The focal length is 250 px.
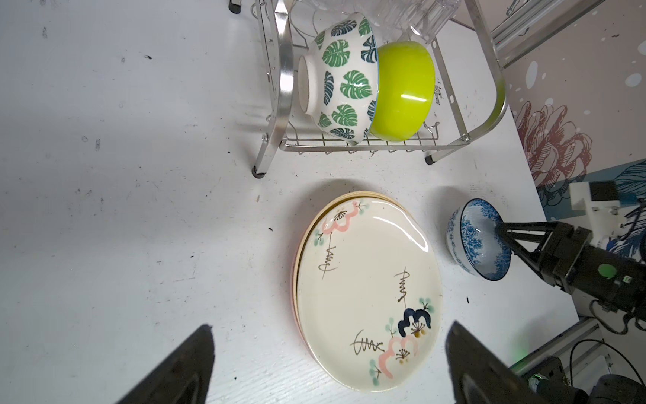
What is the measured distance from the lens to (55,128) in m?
0.235

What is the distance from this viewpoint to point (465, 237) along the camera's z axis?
432mm

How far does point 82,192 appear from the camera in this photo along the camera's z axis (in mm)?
234

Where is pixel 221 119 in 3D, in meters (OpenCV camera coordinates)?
(-0.122, -0.094, 0.304)

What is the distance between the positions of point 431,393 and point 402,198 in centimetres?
25.5

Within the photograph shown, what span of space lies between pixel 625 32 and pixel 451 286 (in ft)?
2.089

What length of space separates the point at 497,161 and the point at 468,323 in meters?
0.348

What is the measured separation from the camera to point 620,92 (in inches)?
20.10

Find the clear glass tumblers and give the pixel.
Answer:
[418,8]

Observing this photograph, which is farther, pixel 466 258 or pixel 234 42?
pixel 466 258

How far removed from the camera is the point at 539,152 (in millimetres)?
651

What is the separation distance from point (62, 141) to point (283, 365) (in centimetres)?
29.5

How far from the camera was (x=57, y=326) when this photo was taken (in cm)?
21.0

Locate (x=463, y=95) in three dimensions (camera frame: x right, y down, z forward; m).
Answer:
(0.321, -0.227, 0.556)

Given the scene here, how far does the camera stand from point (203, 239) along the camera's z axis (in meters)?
0.268

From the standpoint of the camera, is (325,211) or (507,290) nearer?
(325,211)

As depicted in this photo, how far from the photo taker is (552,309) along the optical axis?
513mm

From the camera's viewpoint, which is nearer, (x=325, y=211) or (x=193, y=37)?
(x=325, y=211)
